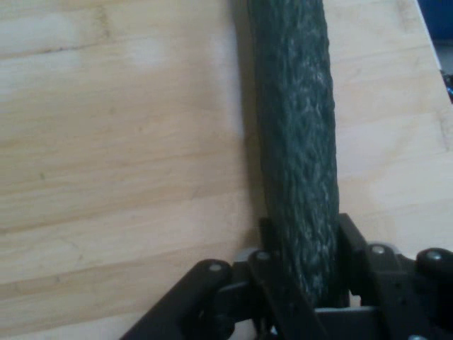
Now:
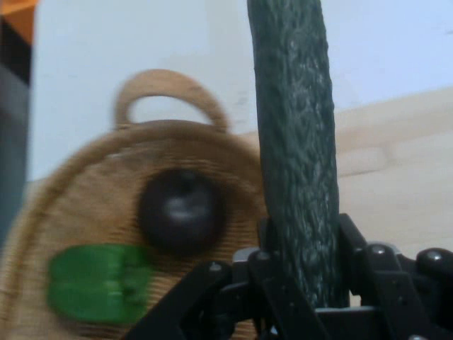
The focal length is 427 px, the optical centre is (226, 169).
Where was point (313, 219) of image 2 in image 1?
moved
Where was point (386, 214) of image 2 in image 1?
[80, 125]
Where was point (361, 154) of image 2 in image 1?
[56, 21]
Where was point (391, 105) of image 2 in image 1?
out of view
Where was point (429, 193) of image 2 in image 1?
[157, 92]
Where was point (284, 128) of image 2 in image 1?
moved
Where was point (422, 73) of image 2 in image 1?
out of view
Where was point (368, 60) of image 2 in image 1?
out of view
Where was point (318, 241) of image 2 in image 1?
moved
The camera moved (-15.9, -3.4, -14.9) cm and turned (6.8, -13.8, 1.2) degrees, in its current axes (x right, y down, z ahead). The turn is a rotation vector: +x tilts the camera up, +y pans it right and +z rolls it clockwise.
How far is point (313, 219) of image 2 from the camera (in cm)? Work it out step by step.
In image 1: it moved, so can't triangulate
Estimated depth ≈ 15.8 cm
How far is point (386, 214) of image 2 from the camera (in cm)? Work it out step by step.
In image 1: (80, 125)
Lens distortion: small
With the camera's turn undone = (80, 125) rotated by (-6.8, 13.8, -1.2) degrees = (188, 179)
Shift in x = 188 - 386 = -198 px
Pixels from centre = 188 - 226 = -38 px
Depth = (focal length × move right - pixels from centre × move ahead) / shift = (427 × (-15.9) - (-38) × (-14.9)) / (-198) = (-6789.3 - 566.2) / (-198) = -7355.5 / (-198) = 37.1 cm
